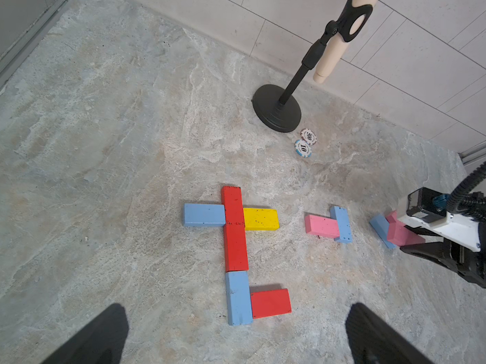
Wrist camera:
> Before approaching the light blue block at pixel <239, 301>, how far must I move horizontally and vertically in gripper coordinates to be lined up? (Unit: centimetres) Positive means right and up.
+0.2, -17.9
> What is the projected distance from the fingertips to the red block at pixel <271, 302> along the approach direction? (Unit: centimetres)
14.7
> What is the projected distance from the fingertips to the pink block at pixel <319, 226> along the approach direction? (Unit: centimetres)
25.7
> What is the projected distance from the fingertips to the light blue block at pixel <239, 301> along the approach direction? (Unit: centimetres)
13.8
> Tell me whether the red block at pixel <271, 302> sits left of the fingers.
No
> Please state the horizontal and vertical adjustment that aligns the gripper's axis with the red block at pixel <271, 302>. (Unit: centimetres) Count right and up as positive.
+4.6, -19.5
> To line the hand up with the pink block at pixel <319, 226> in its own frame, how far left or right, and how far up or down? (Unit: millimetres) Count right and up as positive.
+141, -159
